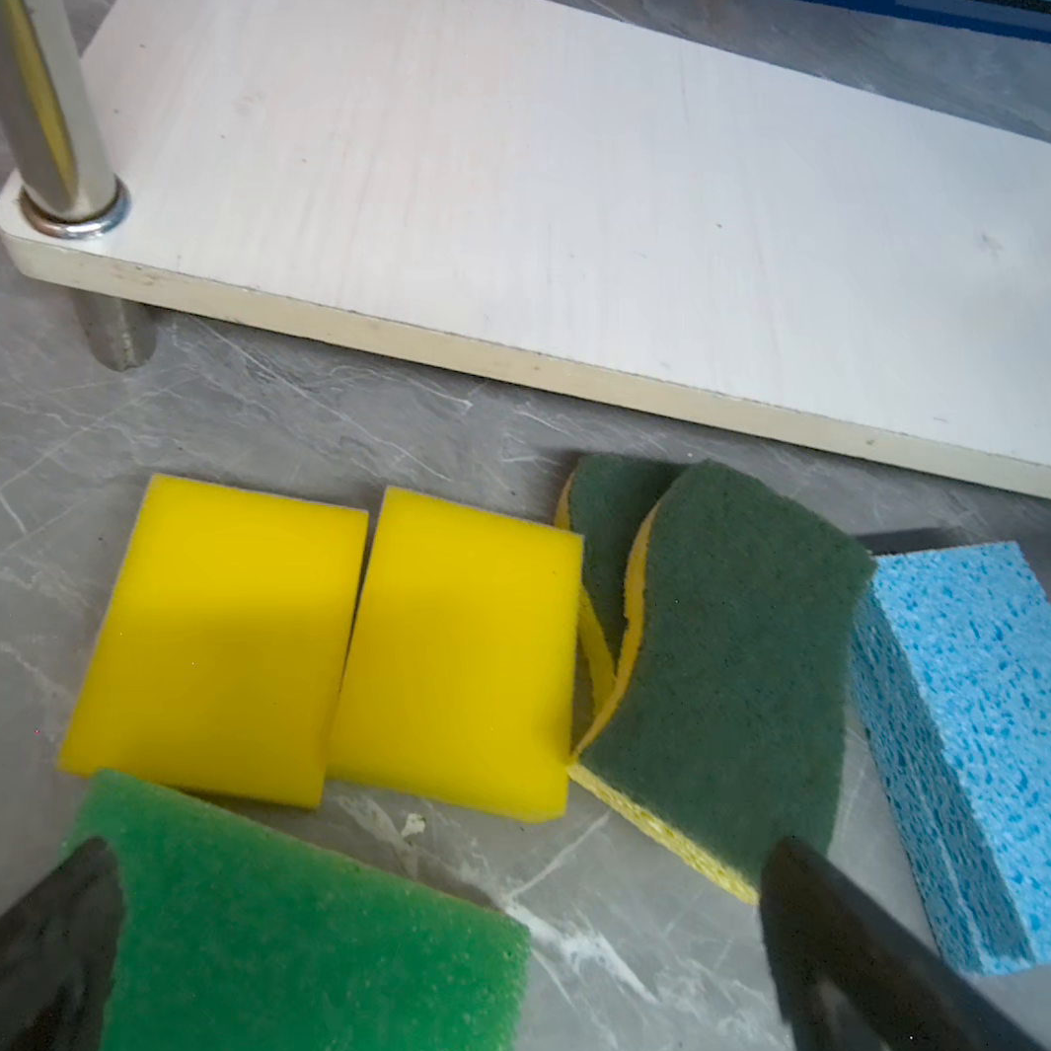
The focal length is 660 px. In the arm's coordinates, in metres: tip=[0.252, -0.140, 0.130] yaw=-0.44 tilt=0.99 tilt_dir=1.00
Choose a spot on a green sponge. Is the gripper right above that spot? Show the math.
Green sponge: pixel (306, 977)
Going straight down, the gripper lands at: (374, 891)
Offset right in the picture ≈ -0.015 m
Offset up in the picture ≈ -0.016 m
Picture right, in the arm's axes = (cos(yaw), sin(yaw)) = (cos(-0.44), sin(-0.44)) = (0.905, -0.426)
Picture up, in the arm's axes = (-sin(yaw), cos(yaw)) = (0.426, 0.905)
Move = offset right × picture right + offset up × picture up = -0.015 × (0.905, -0.426) + (-0.016) × (0.426, 0.905) = (-0.020, -0.008) m
Target = tip + move = (0.252, -0.140) + (-0.020, -0.008) = (0.232, -0.148) m
Length of the move = √((-0.020)² + (-0.008)²) = 0.022 m
Lined up (within 0.02 m)? 0.022 ≥ 0.02, so no
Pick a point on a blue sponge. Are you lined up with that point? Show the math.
Blue sponge: pixel (1050, 859)
Going straight down, the gripper lands at: (374, 891)
Offset right in the picture ≈ 0.216 m
Offset up in the picture ≈ 0.007 m
Picture right, in the arm's axes = (cos(yaw), sin(yaw)) = (cos(-0.44), sin(-0.44)) = (0.905, -0.426)
Picture up, in the arm's axes = (-sin(yaw), cos(yaw)) = (0.426, 0.905)
Move = offset right × picture right + offset up × picture up = 0.216 × (0.905, -0.426) + 0.007 × (0.426, 0.905) = (0.198, -0.086) m
Target = tip + move = (0.252, -0.140) + (0.198, -0.086) = (0.450, -0.226) m
Length of the move = √(0.198² + (-0.086)²) = 0.216 m
Lined up (within 0.02 m)? 0.216 ≥ 0.02, so no
